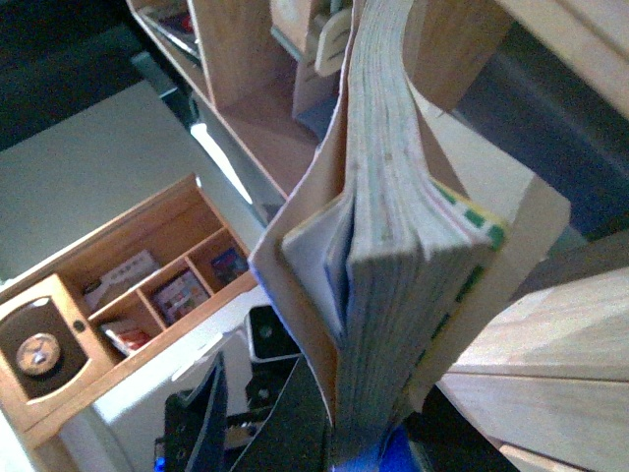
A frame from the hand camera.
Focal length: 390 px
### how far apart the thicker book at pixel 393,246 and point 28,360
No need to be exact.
Approx. 185 centimetres.

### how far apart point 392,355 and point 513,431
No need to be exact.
Approx. 62 centimetres.

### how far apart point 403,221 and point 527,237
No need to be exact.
Approx. 2 centimetres.

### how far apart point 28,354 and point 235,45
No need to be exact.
Approx. 147 centimetres.

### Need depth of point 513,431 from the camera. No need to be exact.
Approx. 56 centimetres.

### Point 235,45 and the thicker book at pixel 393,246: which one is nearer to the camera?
The thicker book at pixel 393,246.

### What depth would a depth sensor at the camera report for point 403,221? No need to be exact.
Approx. 6 centimetres.

